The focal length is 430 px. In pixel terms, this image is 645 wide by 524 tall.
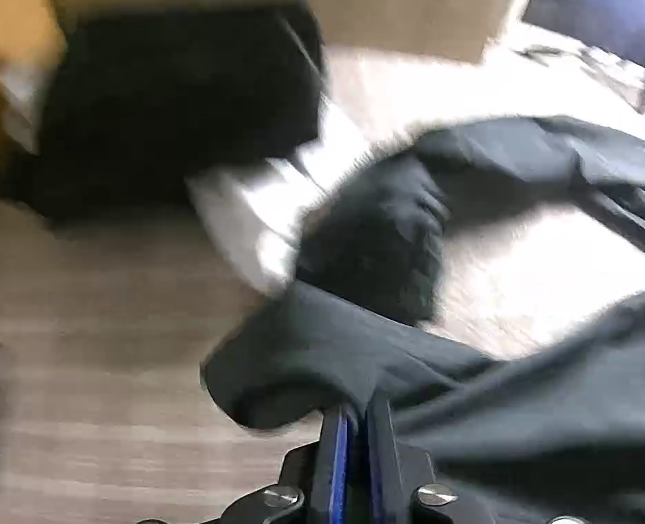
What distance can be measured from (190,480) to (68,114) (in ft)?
0.827

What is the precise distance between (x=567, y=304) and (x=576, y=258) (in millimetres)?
55

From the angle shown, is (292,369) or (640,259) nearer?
(292,369)

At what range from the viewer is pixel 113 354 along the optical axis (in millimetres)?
264

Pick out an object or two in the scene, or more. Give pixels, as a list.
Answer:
- dark grey-green garment [641, 383]

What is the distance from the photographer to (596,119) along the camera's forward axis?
1.493 ft

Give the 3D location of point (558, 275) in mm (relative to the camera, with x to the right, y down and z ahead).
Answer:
(201, 9, 323)

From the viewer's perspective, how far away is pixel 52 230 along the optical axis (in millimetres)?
314

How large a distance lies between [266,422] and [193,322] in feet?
0.488

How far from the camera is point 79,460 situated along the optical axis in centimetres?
22.2

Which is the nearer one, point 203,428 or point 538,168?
point 203,428

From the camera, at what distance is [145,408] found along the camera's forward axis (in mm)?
247

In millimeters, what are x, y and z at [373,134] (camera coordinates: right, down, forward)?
(46, -119, 383)

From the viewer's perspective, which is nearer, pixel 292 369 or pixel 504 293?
pixel 292 369

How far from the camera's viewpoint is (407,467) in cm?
8.3

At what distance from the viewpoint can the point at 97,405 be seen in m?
0.245

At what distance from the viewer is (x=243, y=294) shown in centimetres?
29.5

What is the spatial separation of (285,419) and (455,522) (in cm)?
9.6
